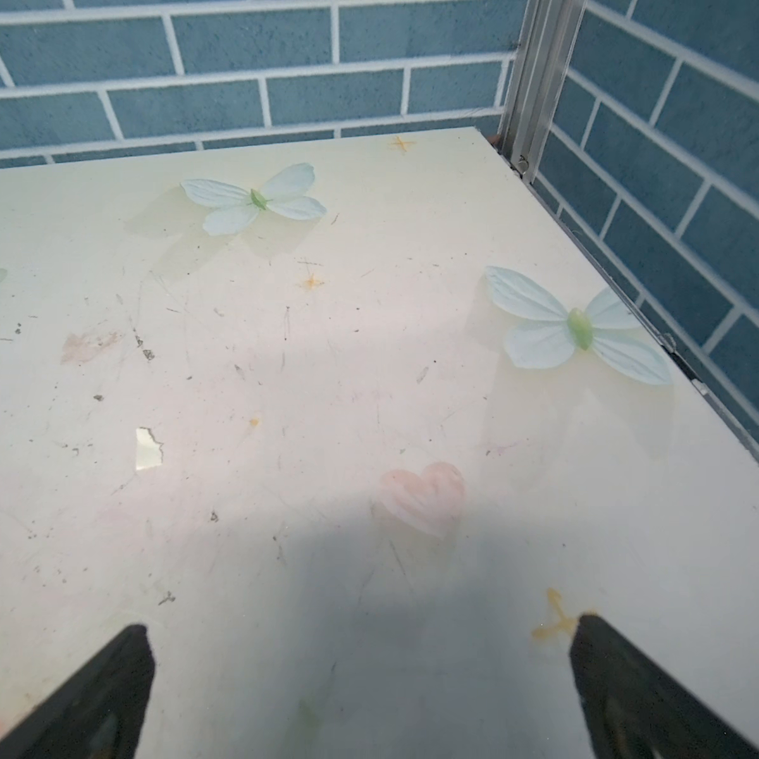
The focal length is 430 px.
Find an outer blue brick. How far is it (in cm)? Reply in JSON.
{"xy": [90, 51], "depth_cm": 31.9}
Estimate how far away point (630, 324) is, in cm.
25.5
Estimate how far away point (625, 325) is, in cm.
25.5
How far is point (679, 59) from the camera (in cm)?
26.9
